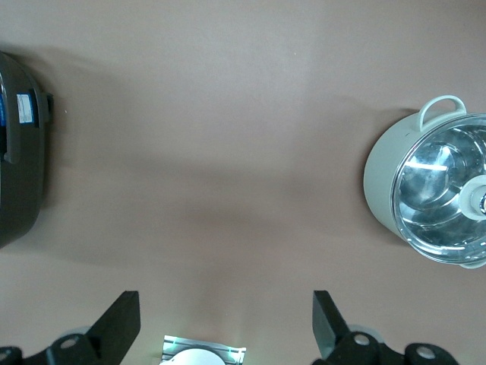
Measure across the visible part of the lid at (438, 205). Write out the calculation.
Real size ≈ 21.9 cm
Opposite edges: (438, 127), (438, 261)
Size in the image = 261 − 127 = 134 px
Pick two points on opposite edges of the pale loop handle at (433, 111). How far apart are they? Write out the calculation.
Real size ≈ 7.3 cm
Opposite edges: (418, 118), (462, 101)
Size in the image = √((462 − 418)² + (118 − 101)²) = 47 px
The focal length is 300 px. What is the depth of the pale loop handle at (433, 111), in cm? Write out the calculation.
Distance = focal length × real size / size in the image = 300 × 7.3 / 47 = 46.6 cm
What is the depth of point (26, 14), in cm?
51.4
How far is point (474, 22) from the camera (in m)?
0.52
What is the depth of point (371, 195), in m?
0.54
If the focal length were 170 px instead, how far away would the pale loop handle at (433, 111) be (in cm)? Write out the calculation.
Distance = focal length × real size / size in the image = 170 × 7.3 / 47 = 26.4 cm
